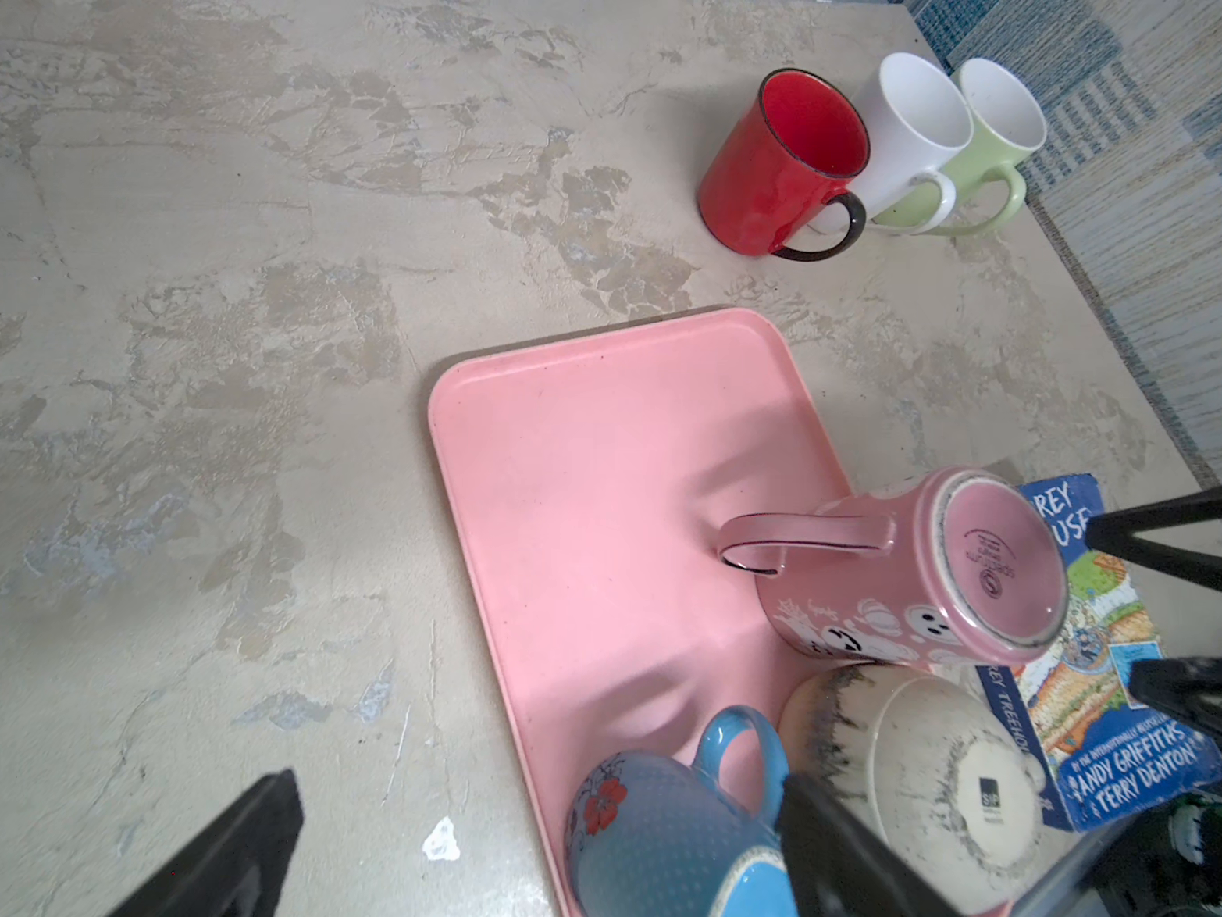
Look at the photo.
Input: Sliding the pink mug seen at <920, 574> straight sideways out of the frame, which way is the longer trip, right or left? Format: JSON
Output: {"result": "left"}
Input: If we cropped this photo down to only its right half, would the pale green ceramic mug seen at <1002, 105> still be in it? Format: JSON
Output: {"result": "yes"}
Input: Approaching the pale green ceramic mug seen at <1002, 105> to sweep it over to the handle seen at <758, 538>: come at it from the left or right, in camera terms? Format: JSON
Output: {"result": "right"}
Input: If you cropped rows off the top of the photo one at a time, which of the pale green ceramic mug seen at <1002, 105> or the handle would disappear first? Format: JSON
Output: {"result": "the pale green ceramic mug"}
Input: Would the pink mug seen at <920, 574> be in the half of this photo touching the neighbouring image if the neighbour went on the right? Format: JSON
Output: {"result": "yes"}
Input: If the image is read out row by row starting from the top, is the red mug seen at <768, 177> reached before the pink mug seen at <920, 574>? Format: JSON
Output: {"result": "yes"}
